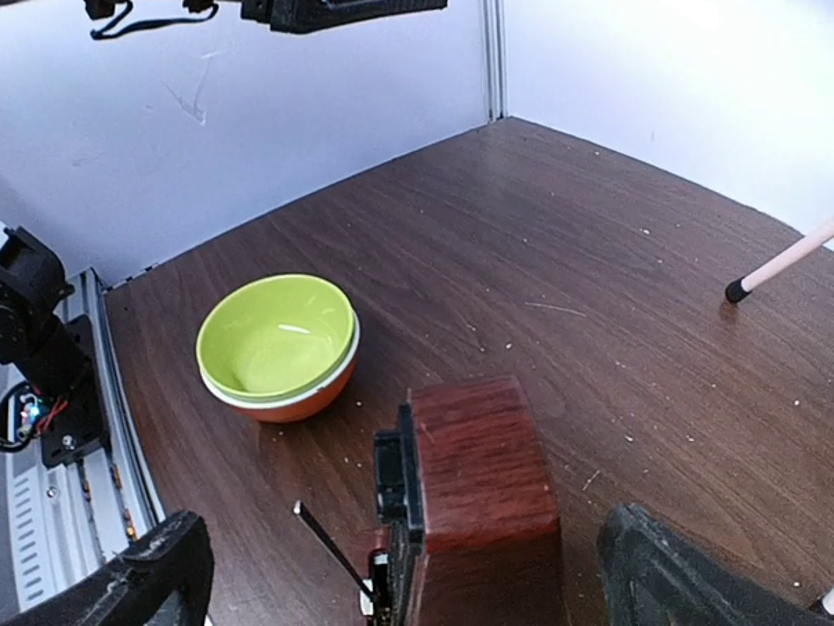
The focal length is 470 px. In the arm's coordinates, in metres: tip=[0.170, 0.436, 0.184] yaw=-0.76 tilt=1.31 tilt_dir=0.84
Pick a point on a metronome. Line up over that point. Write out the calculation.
Metronome: pixel (467, 553)
Spot straight below the gripper: (405, 543)
Gap right in the image ≈ 0.013 m
Gap up in the image ≈ -0.009 m
Image right, in the arm's axes = (cos(yaw), sin(yaw)) = (cos(-0.76), sin(-0.76)) = (0.725, -0.689)
Image up, in the arm's axes = (-sin(yaw), cos(yaw)) = (0.689, 0.725)
Move = gap right × image right + gap up × image up = 0.013 × (0.725, -0.689) + (-0.009) × (0.689, 0.725) = (0.003, -0.015) m
Goal = tip + move = (0.170, 0.436) + (0.003, -0.015) = (0.173, 0.421) m
Length of the move = √(0.003² + (-0.015)²) = 0.015 m
Lined up before the move (within 0.02 m)? 0.015 < 0.02, so yes
